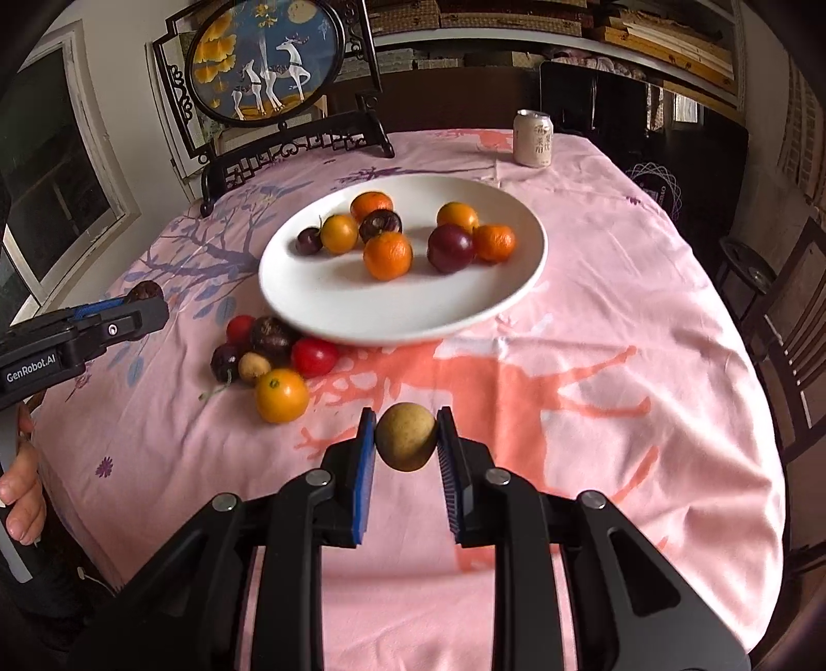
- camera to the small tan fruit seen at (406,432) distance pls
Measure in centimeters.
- 11 cm
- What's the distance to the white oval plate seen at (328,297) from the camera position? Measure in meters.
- 0.26 m
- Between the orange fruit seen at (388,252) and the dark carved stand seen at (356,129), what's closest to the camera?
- The orange fruit
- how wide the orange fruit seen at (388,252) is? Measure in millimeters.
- 39 mm
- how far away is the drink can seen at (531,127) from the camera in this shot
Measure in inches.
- 15 in
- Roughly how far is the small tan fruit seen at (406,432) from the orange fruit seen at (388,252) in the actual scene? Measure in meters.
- 0.17 m
